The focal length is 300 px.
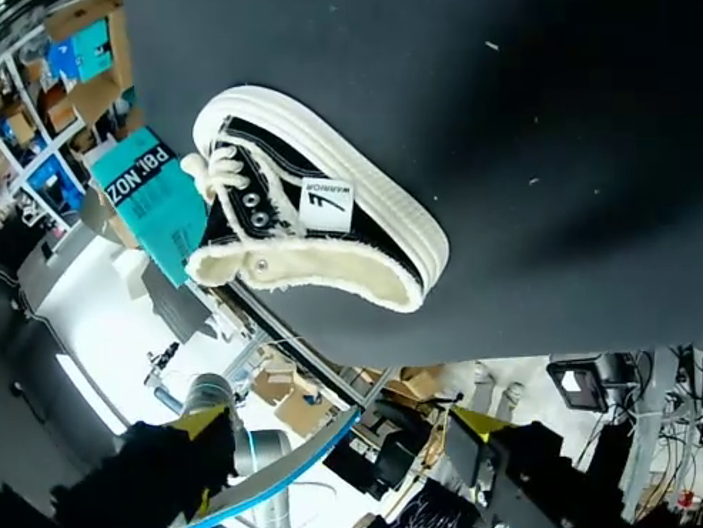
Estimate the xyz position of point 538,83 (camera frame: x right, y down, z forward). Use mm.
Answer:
(87, -87, 101)

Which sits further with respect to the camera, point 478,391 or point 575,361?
point 478,391

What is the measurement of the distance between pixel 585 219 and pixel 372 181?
141mm

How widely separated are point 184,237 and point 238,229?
0.468m

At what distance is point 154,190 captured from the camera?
1.415 ft

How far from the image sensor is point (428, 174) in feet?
0.612

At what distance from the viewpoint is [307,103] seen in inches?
8.10

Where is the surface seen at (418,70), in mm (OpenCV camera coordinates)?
(38, -107, 138)

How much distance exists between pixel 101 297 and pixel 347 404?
3.535 m

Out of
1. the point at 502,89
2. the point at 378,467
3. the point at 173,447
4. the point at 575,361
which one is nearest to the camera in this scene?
the point at 173,447

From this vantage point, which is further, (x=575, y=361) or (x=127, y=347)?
(x=127, y=347)

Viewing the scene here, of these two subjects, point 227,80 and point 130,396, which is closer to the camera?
point 227,80

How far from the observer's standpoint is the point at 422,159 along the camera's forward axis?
0.594 ft

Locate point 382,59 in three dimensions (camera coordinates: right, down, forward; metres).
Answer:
(0.020, -0.120, 0.145)

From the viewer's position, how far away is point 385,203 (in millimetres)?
202

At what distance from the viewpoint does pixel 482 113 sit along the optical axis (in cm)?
13.3

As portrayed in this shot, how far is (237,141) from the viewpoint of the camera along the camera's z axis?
0.675ft

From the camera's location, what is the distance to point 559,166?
0.121 m

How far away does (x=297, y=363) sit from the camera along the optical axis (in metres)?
1.403

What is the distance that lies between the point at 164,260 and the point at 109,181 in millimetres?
209

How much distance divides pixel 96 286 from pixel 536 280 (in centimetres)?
438.9

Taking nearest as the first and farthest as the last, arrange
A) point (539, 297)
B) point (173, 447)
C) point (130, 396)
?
point (173, 447) → point (539, 297) → point (130, 396)

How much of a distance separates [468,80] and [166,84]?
1.306 feet
